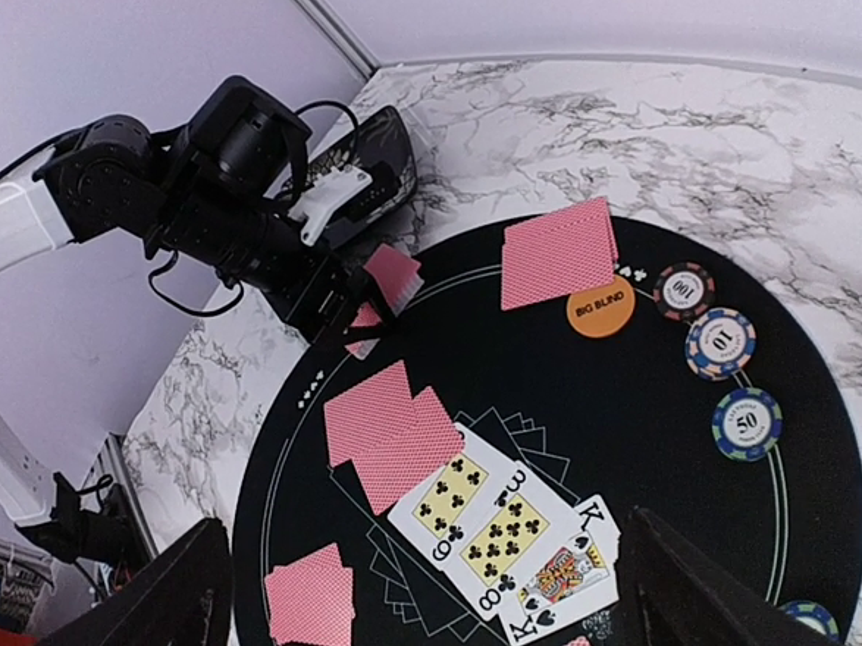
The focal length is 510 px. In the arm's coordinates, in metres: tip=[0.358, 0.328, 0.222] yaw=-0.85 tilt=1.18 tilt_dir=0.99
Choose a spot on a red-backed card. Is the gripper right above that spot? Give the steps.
Red-backed card: at (372, 413)
Spot straight below the gripper: (626, 577)
Offset right in the picture ~ -0.180 m
Offset up in the picture ~ 0.149 m
Picture right, in the arm's axes = (cos(yaw), sin(yaw)) = (cos(-0.85), sin(-0.85)) = (0.660, -0.751)
Picture up, in the arm's axes = (-sin(yaw), cos(yaw)) = (0.751, 0.660)
Move = offset right * picture right + offset up * picture up = -0.180 * (0.660, -0.751) + 0.149 * (0.751, 0.660) = (-0.007, 0.234) m
Target = tip + move = (0.358, 0.328) + (-0.007, 0.234) = (0.351, 0.562) m
Length of the move = sqrt((-0.007)**2 + 0.234**2) = 0.234 m
Lined up (within 0.02 m)? 0.234 >= 0.02, so no
